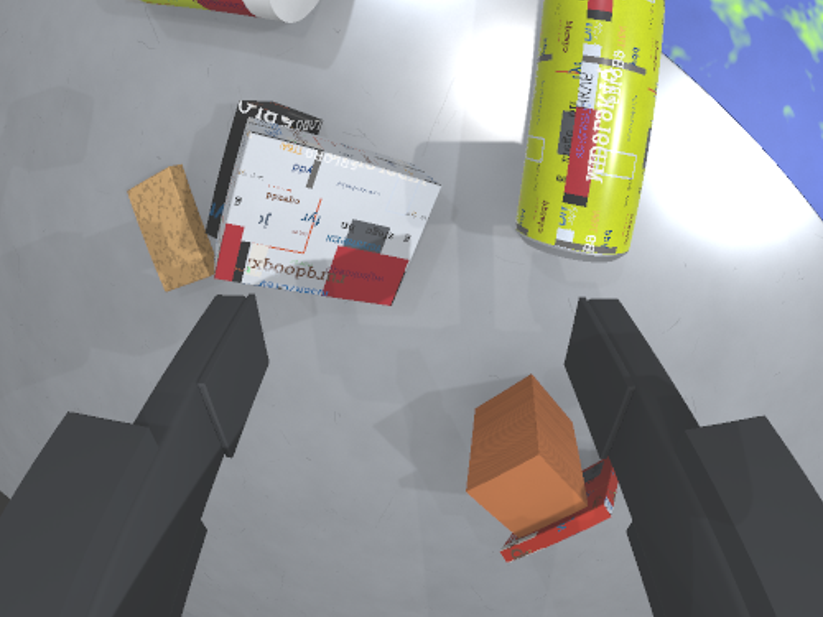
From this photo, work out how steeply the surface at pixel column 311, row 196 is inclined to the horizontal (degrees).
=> 33 degrees.
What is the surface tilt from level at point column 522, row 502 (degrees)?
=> 0 degrees.
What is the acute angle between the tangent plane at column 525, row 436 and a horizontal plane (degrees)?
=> 90 degrees.
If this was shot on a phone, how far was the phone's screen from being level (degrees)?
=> 26 degrees.
